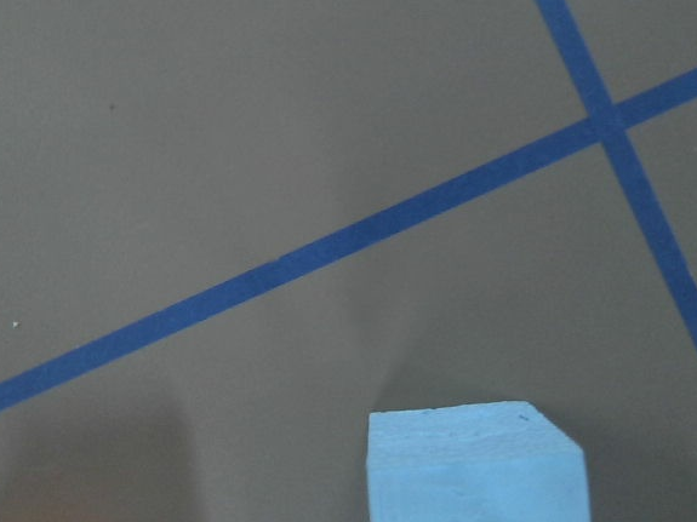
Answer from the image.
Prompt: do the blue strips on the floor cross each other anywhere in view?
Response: Yes, two blue strips cross near the upper right.

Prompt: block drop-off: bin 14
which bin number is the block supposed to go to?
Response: The block should go to bin 14.

Prompt: Measure how far the surface at (306, 24) and the block at (480, 483) are from each other.
Response: 0.167 m

Prompt: What depth does the camera see the surface at (338, 382) at?
Response: 0.209 m

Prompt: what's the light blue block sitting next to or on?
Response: It looks to be above or on the grey surface, below the long blue line in the view.

Prompt: How far back from the block at (480, 483) is the surface at (23, 311) along the optical axis?
Response: 0.064 m

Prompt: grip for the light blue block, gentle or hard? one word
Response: Gentle

